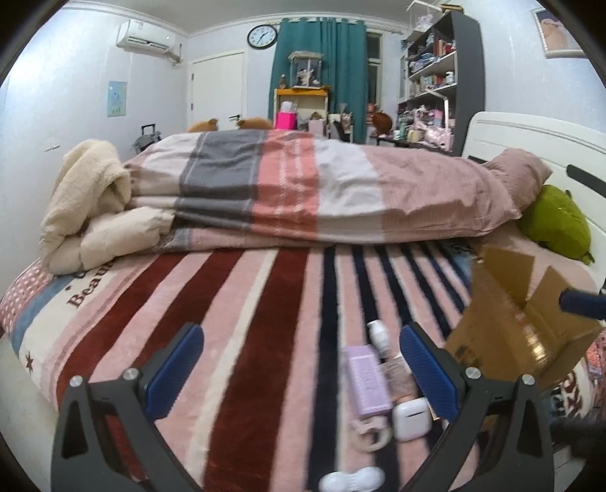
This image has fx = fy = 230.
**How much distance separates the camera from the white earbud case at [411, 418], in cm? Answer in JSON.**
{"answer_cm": 18.8}

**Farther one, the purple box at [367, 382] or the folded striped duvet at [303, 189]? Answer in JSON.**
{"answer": "folded striped duvet"}

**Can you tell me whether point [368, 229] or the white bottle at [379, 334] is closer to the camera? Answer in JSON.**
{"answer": "white bottle at [379, 334]"}

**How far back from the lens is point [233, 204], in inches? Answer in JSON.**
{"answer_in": 20.5}

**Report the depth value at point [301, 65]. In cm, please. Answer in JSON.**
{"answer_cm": 202.1}

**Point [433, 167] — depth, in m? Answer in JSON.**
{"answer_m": 0.562}

